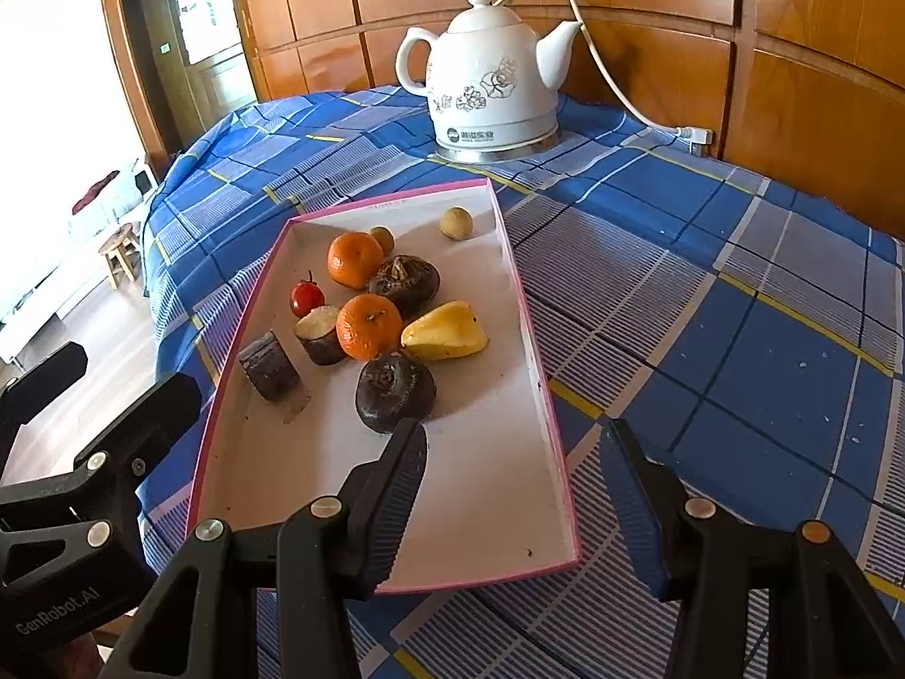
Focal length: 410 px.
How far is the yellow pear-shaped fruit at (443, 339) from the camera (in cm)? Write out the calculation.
True size ≈ 2.9 cm
Edges: (429, 311), (454, 358)
Size in the image = √((454 - 429)² + (358 - 311)²) = 53 px
Depth = focal length × true size / size in the image = 410 × 2.9 / 53 = 22.4 cm
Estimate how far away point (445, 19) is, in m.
0.570
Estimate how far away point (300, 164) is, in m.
0.468
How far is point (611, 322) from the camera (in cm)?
25.7
